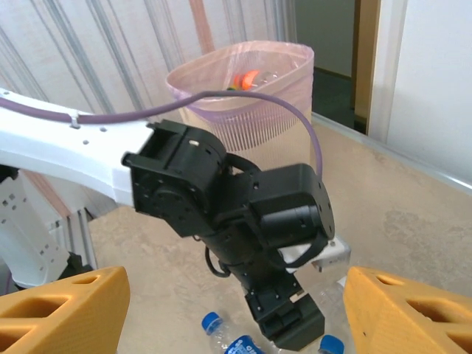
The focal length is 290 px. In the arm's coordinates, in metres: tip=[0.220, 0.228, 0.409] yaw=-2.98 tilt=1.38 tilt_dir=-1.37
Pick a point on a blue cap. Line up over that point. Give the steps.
Blue cap: pixel (210, 322)
Going straight down, the gripper lands: below the image
Error right in the image ≈ -0.109 m
Error up in the image ≈ 0.159 m
Image right, in the arm's axes = (cos(yaw), sin(yaw)) = (cos(-2.98), sin(-2.98)) = (-0.987, -0.161)
Image up, in the arm's axes = (-sin(yaw), cos(yaw)) = (0.161, -0.987)
Move = error right × image right + error up × image up = -0.109 × (-0.987, -0.161) + 0.159 × (0.161, -0.987) = (0.133, -0.139) m
Goal = tip + move = (0.220, 0.228) + (0.133, -0.139) = (0.353, 0.089) m
Distance to move = √(0.133² + (-0.139)²) = 0.192 m
Already lined up (within 0.02 m)? 0.192 ≥ 0.02, so no
